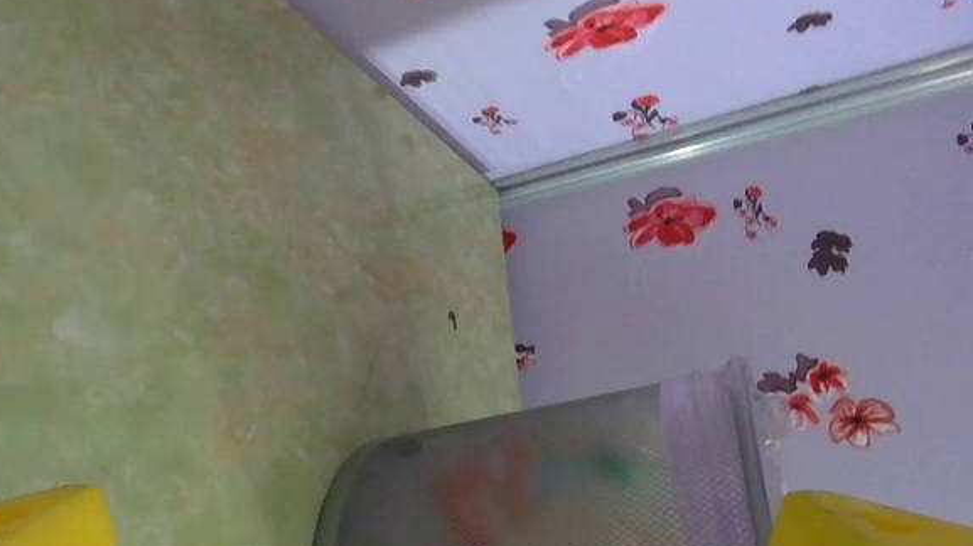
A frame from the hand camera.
Where is the bin at column 704, row 492 relative to my fingertips, in my own frame? Answer in millimetres. Roughly is fine.
right by 105; down by 134; forward by 121
